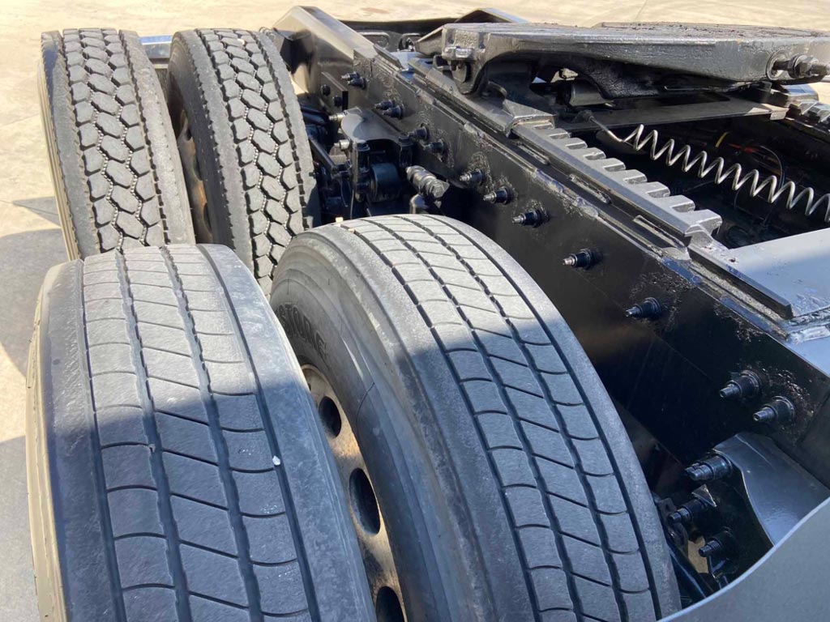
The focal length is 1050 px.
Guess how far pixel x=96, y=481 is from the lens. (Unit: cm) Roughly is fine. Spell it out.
one hundred twenty-nine centimetres
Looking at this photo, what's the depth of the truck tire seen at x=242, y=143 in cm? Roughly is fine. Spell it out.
two hundred seven centimetres
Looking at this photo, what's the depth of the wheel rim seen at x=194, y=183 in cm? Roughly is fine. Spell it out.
two hundred twenty-nine centimetres
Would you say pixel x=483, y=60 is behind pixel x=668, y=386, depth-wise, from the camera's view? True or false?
true
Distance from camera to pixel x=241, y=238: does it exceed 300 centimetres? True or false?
false
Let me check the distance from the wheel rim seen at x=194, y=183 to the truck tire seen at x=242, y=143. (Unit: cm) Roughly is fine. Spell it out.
twenty-seven centimetres
